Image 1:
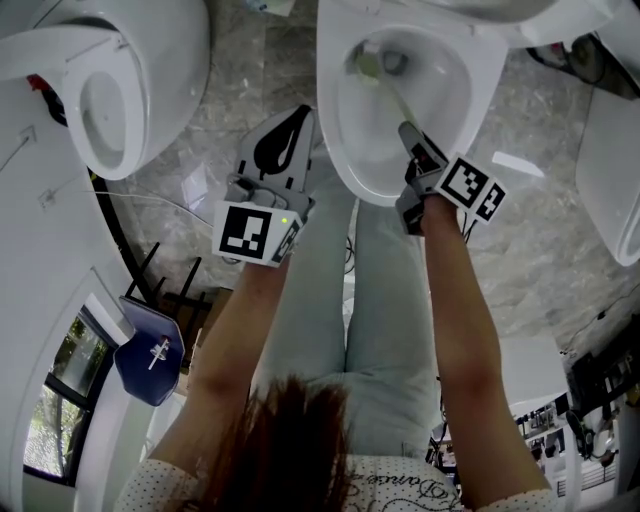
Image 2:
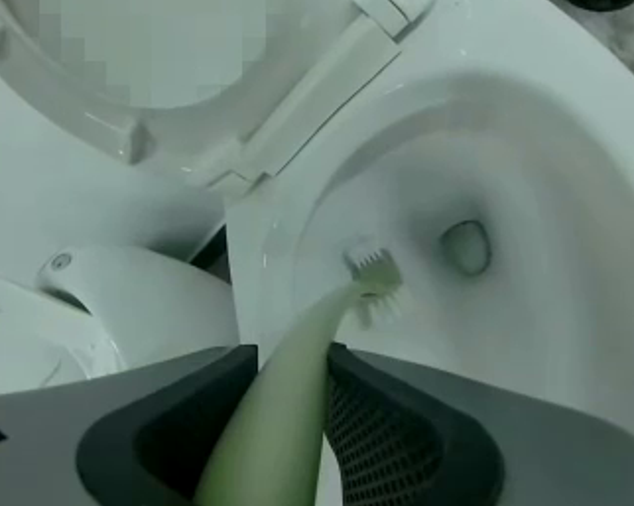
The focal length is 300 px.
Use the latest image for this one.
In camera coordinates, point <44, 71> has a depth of 184 millimetres.
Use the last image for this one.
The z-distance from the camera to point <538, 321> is 284 millimetres.
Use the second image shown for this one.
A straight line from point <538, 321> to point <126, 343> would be 669 millimetres long.
